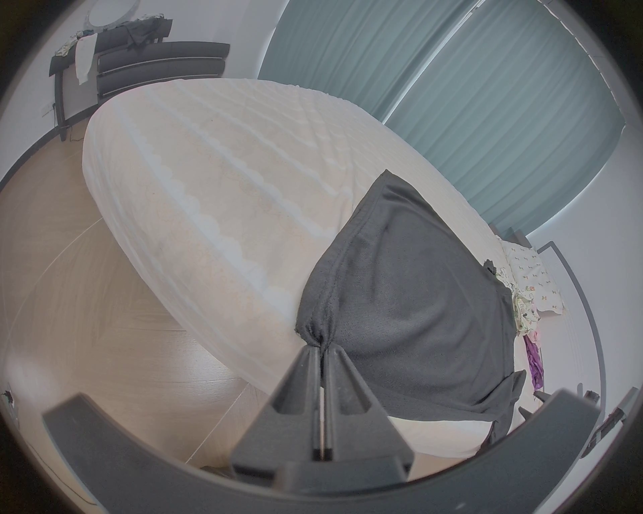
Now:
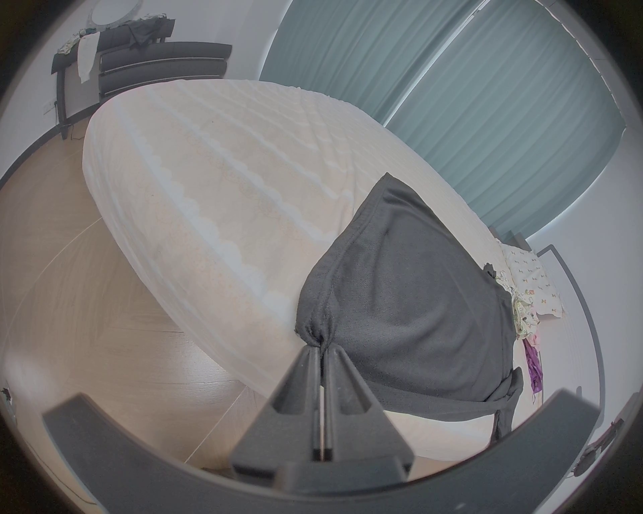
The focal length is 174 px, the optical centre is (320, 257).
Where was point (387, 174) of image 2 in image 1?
[386, 171]
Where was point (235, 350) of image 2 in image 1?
[237, 345]
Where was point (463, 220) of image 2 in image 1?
[463, 217]
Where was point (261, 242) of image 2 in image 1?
[261, 238]
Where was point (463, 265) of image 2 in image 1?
[463, 261]
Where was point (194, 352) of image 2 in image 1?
[195, 351]
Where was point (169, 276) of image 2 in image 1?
[171, 274]
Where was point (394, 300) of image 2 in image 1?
[394, 295]
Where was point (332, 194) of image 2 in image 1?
[331, 191]
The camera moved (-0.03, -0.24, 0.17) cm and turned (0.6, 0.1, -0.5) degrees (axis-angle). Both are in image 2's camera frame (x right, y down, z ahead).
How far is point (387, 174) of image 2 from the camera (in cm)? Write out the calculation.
Match in image 1: (386, 171)
Lens distortion: too large to triangulate
Estimated depth ≈ 33.2 cm
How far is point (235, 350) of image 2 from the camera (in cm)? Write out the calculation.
Match in image 1: (237, 345)
Lens distortion: too large to triangulate
Estimated depth ≈ 13.0 cm
